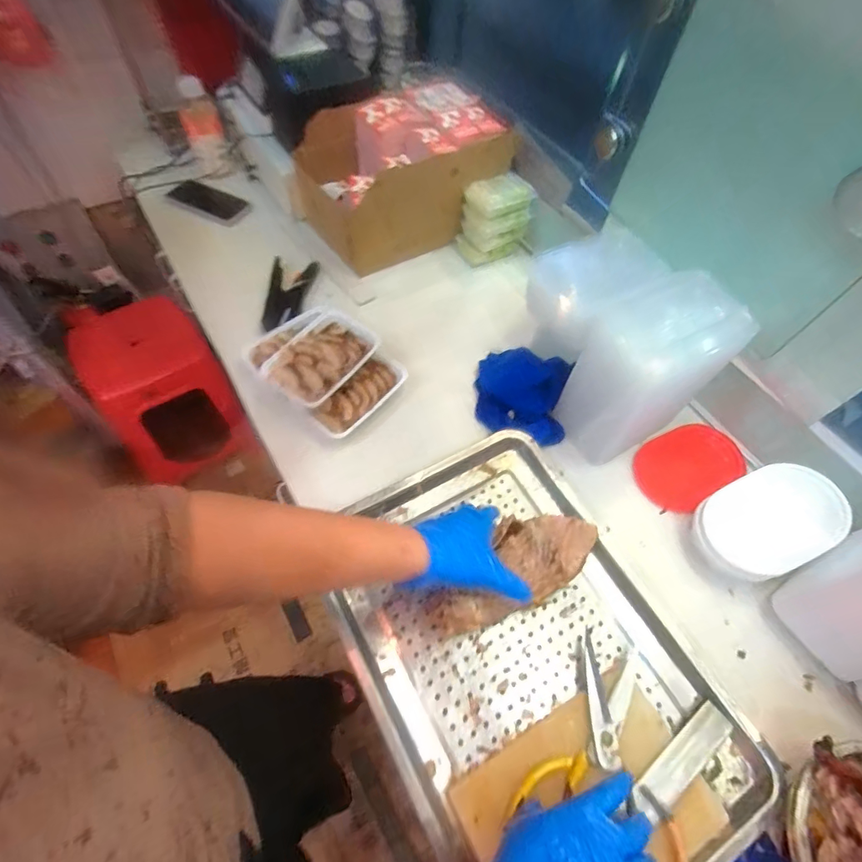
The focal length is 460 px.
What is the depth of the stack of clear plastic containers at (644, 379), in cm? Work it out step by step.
Opposite edges: (566, 439), (721, 285)
Physical span ≈ 30.0 cm
Span in the image = √((721 − 566)² + (439 − 285)²) = 218 px
Distance = focal length × physical span ÷ span in the image = 460 × 30.0 ÷ 218 = 63.3 cm
